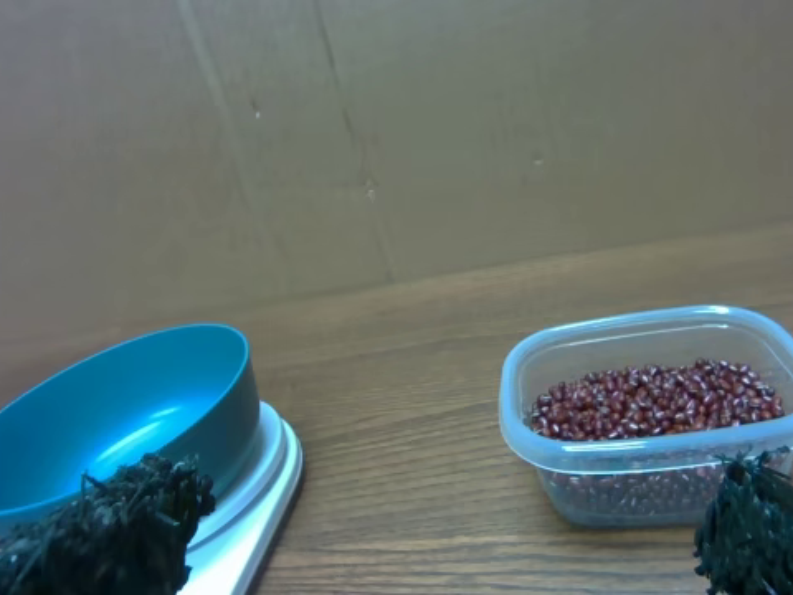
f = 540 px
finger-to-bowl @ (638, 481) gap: 186 millimeters
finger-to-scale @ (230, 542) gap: 270 millimeters
